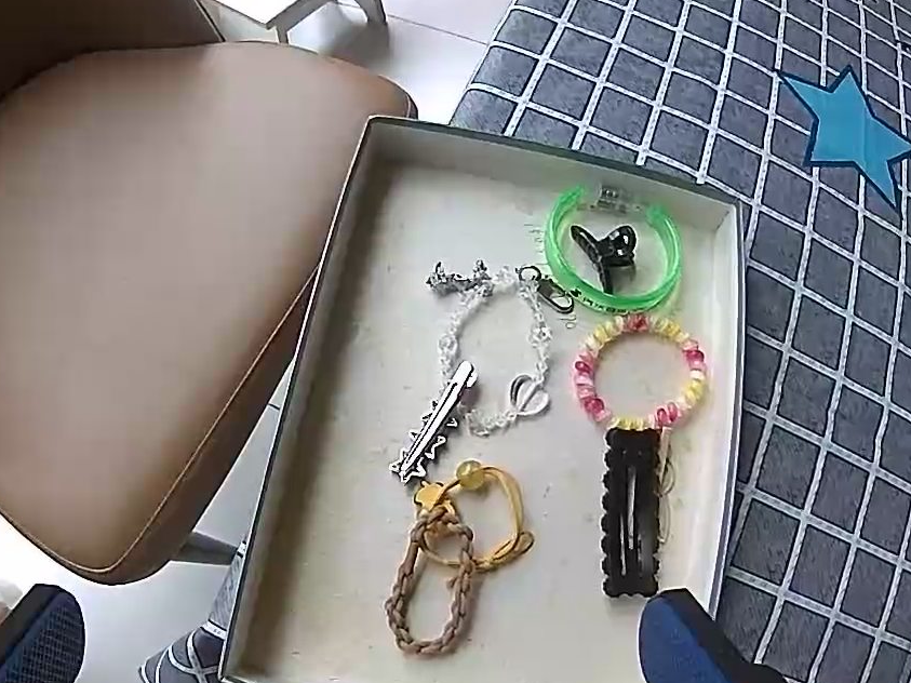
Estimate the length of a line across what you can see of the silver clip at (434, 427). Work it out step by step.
Real span ~ 6.3 cm
Edge pixels: (401, 480), (473, 367)
Span in pixels = sqrt((473 - 401)**2 + (480 - 367)**2) = 134 px
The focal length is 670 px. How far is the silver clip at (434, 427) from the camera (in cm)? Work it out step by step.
Distance from the camera = focal length * real span / span in pixels = 670 * 6.3 / 134 = 31.5 cm
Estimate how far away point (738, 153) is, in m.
0.353
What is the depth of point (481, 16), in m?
1.108
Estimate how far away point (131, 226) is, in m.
0.509
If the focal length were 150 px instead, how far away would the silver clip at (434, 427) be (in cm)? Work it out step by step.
Distance from the camera = focal length * real span / span in pixels = 150 * 6.3 / 134 = 7.1 cm
